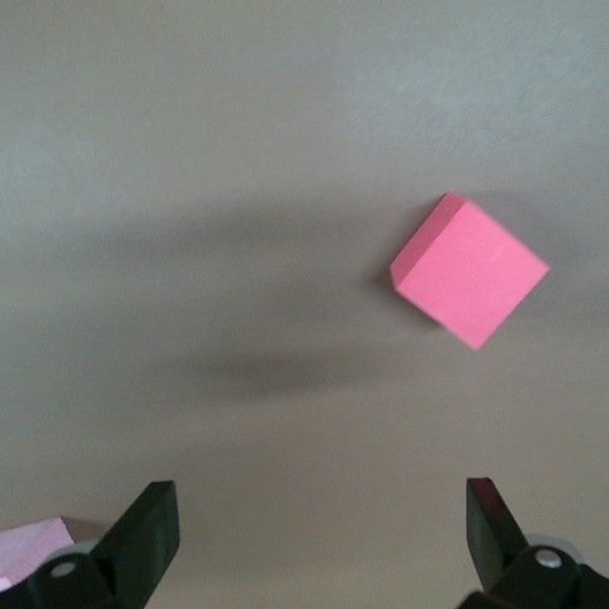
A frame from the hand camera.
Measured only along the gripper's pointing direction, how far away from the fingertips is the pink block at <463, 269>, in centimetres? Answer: 10.3
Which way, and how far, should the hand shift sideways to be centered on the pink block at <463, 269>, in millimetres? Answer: right 69
